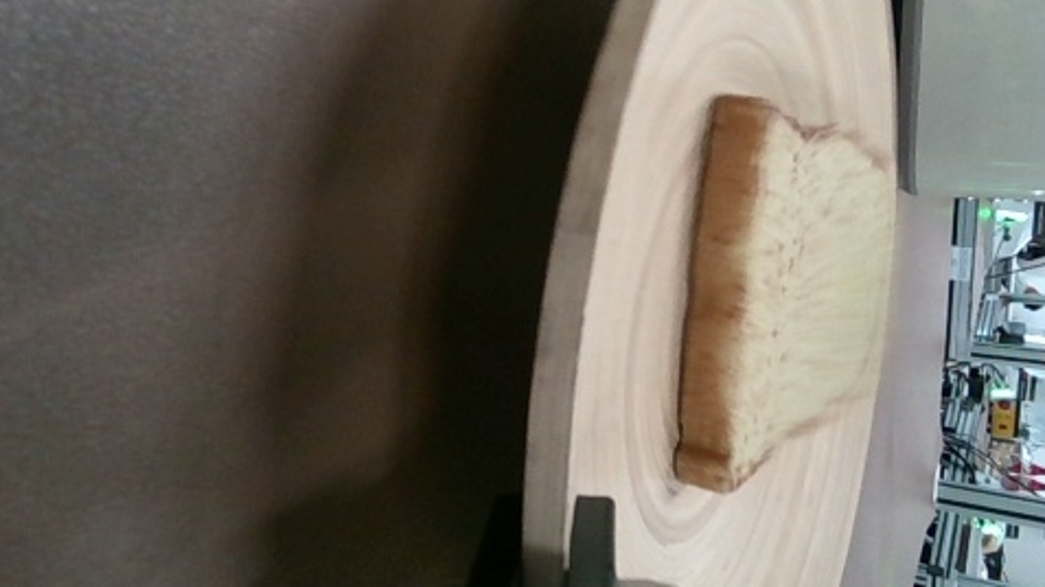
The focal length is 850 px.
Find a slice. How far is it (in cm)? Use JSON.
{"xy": [789, 259], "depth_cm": 27.0}
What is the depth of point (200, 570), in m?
0.126
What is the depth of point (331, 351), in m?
0.147
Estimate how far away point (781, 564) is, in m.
0.327
